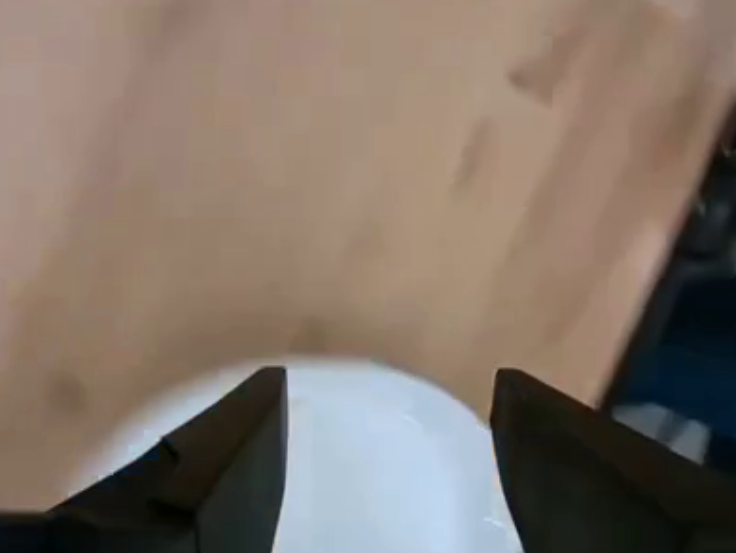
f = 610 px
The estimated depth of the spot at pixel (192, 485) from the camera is 6.2 centimetres.
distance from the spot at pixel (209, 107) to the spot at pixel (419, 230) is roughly 12.8 centimetres
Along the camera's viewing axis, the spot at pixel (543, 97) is 35.1 centimetres out.
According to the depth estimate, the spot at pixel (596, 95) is 36.0 centimetres from the camera.
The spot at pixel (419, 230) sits 34.1 centimetres from the camera.
